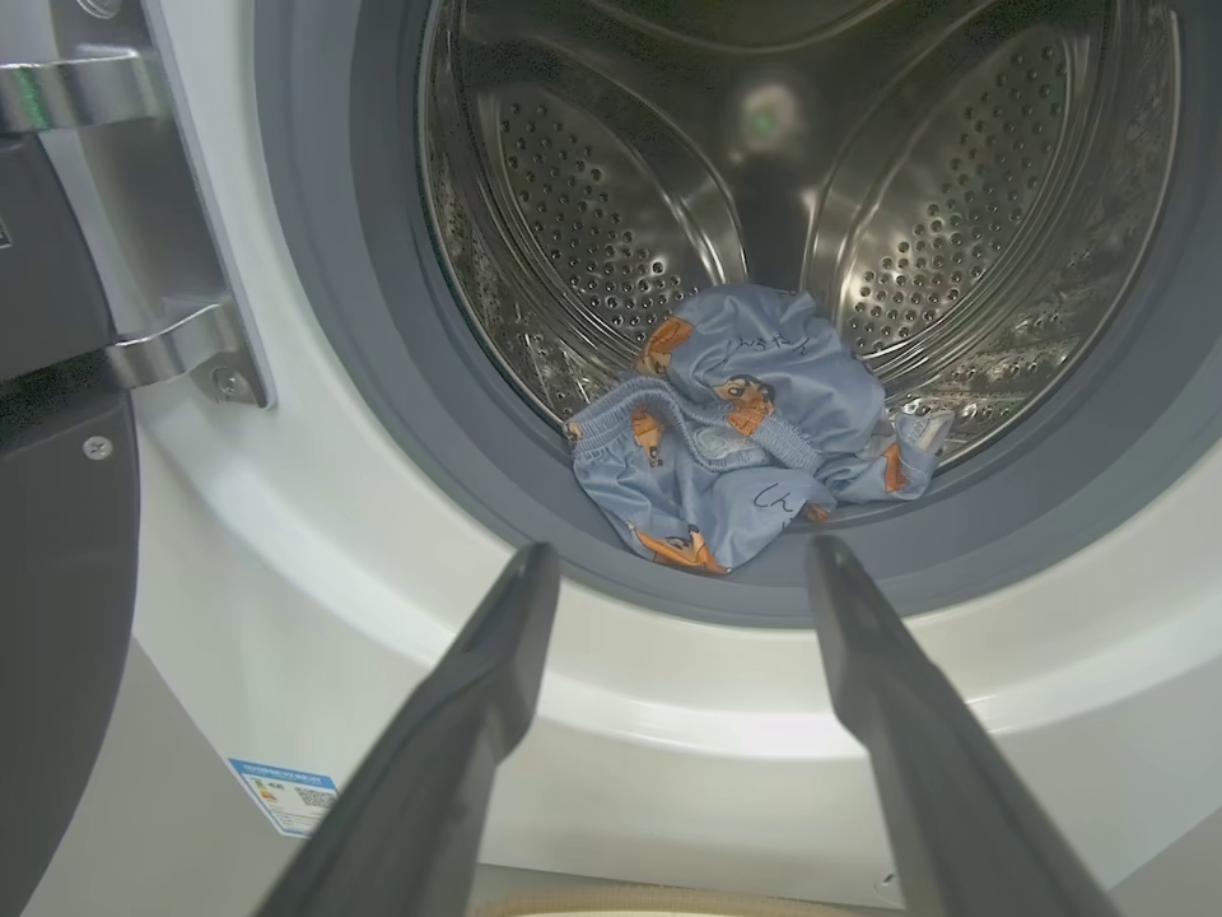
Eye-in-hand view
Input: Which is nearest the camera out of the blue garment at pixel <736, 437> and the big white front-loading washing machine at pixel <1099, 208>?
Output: The blue garment
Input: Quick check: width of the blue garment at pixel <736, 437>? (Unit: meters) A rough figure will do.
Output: Roughly 0.15 m
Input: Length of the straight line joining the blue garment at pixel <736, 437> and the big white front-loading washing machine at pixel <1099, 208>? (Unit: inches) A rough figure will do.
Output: Roughly 15 in
